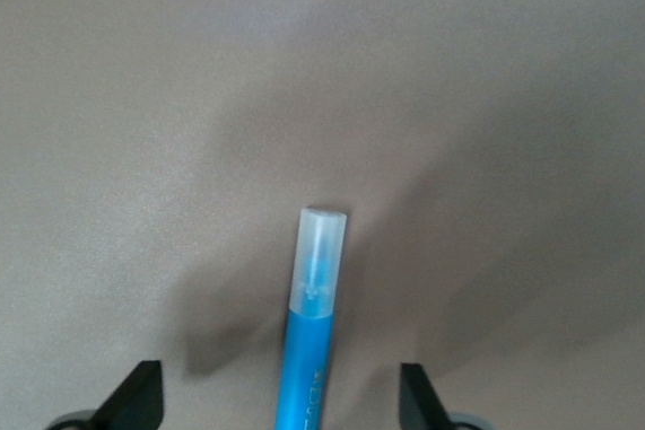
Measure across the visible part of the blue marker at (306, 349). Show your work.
Physical size ~ 1.6 cm
Edge pixels: (284, 346), (328, 352)
Apparent size = sqrt((328 - 284)**2 + (352 - 346)**2) = 44 px
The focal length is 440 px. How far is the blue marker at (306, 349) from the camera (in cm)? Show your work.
Depth = focal length * physical size / apparent size = 440 * 1.6 / 44 = 16.0 cm
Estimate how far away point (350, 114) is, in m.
0.151
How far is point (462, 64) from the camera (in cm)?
14.8
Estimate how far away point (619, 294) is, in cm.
15.9
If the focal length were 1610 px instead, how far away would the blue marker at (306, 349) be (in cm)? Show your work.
Depth = focal length * physical size / apparent size = 1610 * 1.6 / 44 = 58.5 cm
